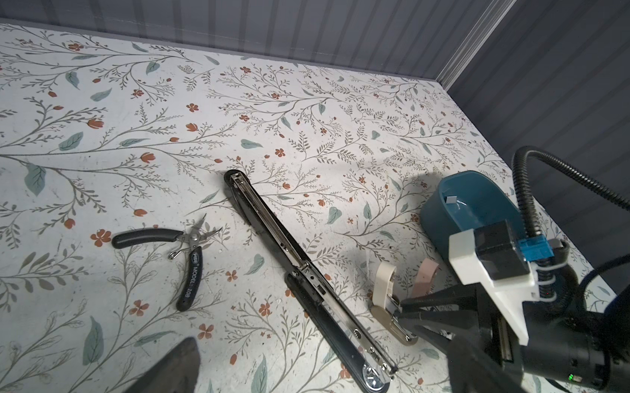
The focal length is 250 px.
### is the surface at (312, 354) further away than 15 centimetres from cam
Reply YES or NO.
YES

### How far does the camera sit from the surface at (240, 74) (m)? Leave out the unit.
0.472

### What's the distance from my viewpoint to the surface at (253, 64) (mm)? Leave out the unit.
506

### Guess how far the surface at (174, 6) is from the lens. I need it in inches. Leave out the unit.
17.8

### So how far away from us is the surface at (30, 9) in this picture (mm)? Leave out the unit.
396

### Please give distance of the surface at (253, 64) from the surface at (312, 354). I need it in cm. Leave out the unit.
48.1

